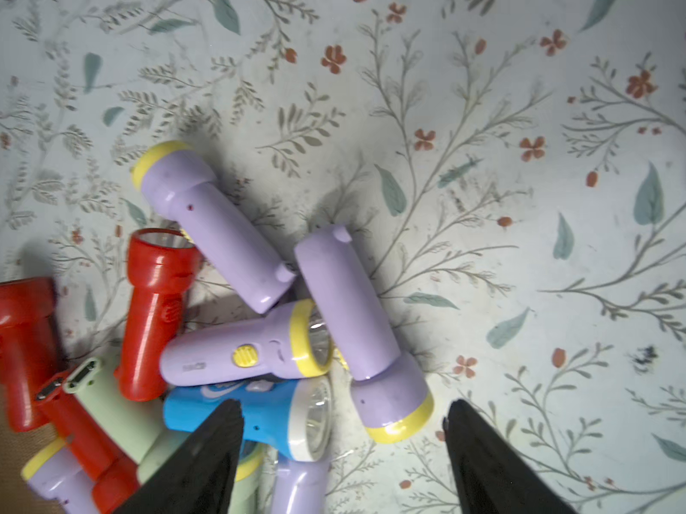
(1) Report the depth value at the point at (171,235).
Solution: 21.8 centimeters
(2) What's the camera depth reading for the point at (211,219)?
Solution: 19.0 centimeters
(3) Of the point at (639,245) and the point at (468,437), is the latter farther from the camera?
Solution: nope
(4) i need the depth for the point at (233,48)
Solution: 20.8 centimeters
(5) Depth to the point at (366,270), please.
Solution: 20.2 centimeters
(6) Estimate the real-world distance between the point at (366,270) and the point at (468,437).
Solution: 13.0 centimeters
